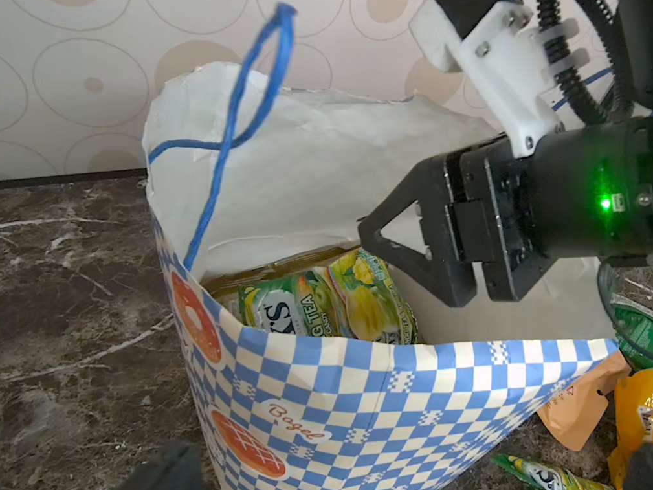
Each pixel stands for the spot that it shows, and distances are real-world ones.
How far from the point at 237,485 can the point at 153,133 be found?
0.214 m

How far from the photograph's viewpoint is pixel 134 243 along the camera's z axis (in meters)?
0.535

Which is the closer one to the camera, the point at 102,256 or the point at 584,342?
the point at 584,342

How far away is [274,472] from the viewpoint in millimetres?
262

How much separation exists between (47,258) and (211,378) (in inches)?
14.26

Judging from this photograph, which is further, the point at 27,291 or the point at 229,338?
the point at 27,291

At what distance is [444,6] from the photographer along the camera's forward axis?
192 millimetres

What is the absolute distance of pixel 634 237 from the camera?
0.508 ft

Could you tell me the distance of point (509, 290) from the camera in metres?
0.178

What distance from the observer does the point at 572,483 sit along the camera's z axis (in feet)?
1.216

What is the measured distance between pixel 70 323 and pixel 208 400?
0.278m

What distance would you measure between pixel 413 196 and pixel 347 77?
45.7 cm

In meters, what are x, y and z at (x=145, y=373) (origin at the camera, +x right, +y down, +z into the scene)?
(-0.161, 0.109, 0.453)

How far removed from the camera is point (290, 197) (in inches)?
17.19

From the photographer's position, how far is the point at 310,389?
204 millimetres

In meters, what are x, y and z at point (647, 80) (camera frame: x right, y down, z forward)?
(0.109, -0.052, 0.126)

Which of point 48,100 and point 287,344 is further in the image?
point 48,100
